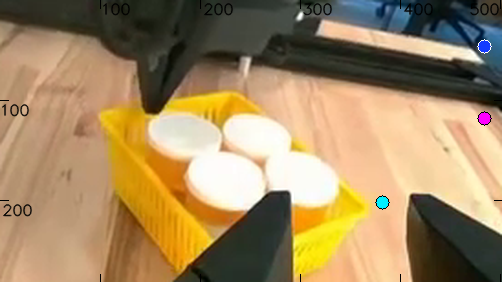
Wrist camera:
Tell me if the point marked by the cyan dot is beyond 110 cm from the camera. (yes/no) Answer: no
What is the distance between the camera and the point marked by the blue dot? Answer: approx. 342.3 cm
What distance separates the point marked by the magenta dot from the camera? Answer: approx. 64.3 cm
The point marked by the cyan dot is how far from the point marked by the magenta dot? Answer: approx. 24.6 cm
